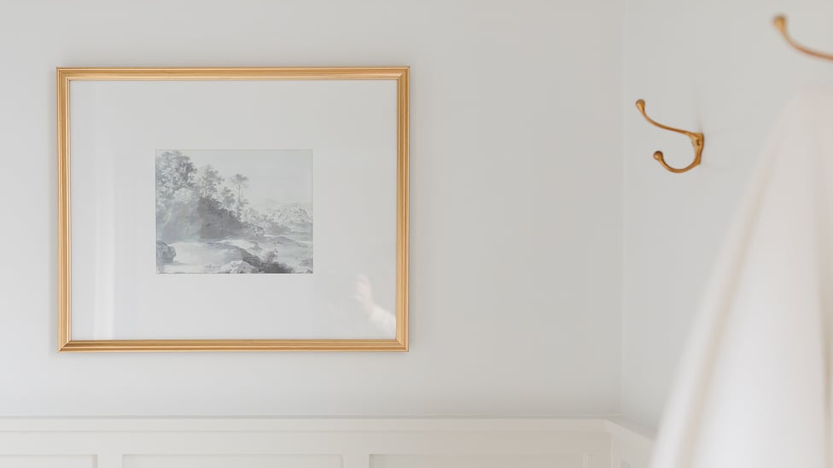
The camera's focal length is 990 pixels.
[request] What's the camera's distance to the gold picture frame at pixel x=235, y=343, in metres? No need to be exact. Just the number.
[reply] 1.5
[request] Check whether the width of the gold picture frame at pixel x=235, y=343 is under 0.24 meters. Reply YES or NO.
[reply] NO
[request] Tell me how long the wall-mounted hook at pixel x=693, y=135 is, end to end. (Unit: metres) No need to be exact. Just the number.
[reply] 0.1
[request] Does the width of the grayscale landscape print at pixel x=235, y=210 exceed 0.19 meters? Reply YES or NO.
[reply] YES
[request] Camera distance of the grayscale landscape print at pixel x=235, y=210, in metres? No need to be exact. Just the number.
[reply] 1.5
